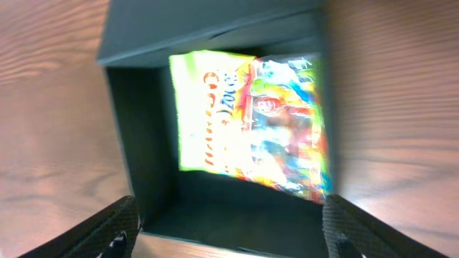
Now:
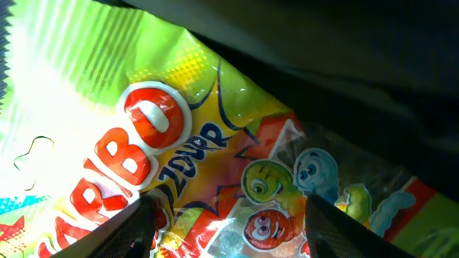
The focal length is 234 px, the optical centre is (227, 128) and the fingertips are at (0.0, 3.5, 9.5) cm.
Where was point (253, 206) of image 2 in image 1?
[257, 98]
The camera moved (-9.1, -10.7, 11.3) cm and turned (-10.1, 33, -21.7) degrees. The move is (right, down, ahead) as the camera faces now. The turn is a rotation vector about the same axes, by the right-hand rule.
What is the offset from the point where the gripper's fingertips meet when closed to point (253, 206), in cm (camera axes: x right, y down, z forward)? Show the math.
Match in image 1: (257, 98)
Lens distortion: small
With the camera's turn undone = (257, 98) rotated by (10.1, -33, 21.7) degrees = (136, 37)
Parallax in y = 37 - 206 = -169 px
Pixels from centre = 37 - 128 = -91 px
Depth = (focal length · move down - pixels from centre · move ahead) / parallax = (234 · (-10.7) - (-91) · 11.3) / (-169) = (-2503.8 - (-1028.3)) / (-169) = -1475.5 / (-169) = 8.7 cm
Right of the camera = (x - centre x) · depth / focal length = (253 - 227) · 8.7 / 234 = 1.0 cm
Down from the camera = (y - centre y) · depth / focal length = (206 - 128) · 8.7 / 234 = 2.9 cm
From the fingertips = (right, down, depth) - fingertips = (1.0, 2.9, 8.7) - (0.0, 3.5, 9.5) = (1.0, -0.6, -0.8) cm
Between the fingers? yes
